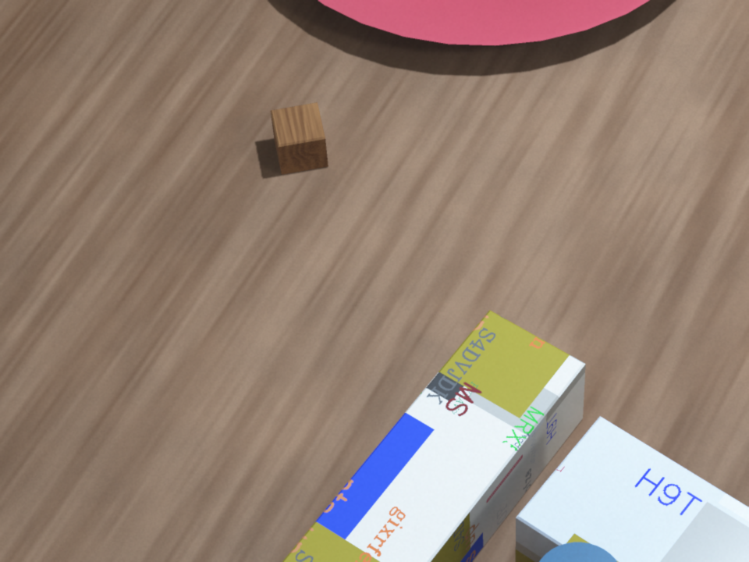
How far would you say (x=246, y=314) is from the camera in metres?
0.921

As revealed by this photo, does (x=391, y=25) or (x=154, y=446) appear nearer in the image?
(x=154, y=446)

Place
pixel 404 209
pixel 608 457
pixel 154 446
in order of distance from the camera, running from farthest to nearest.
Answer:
1. pixel 404 209
2. pixel 154 446
3. pixel 608 457

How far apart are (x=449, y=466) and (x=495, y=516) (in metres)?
0.033

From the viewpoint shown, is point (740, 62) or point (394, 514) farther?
point (740, 62)

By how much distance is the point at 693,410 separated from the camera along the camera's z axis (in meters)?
0.885

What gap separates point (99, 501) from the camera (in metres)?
0.874

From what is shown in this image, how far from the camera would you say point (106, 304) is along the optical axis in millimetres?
927

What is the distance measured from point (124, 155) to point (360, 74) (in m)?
0.109

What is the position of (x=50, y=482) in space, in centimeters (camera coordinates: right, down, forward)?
(-12.6, 7.8, 88.0)

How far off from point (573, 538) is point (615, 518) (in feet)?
0.057

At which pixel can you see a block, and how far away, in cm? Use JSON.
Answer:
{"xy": [299, 138], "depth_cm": 94.6}

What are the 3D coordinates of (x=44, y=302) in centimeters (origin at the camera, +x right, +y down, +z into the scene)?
(-13.5, 0.9, 92.9)

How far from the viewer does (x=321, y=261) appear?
93.5cm

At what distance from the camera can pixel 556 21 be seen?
98.0 cm

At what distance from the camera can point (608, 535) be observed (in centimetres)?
79.5

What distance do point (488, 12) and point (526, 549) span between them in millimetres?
278

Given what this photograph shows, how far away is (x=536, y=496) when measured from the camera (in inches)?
31.71
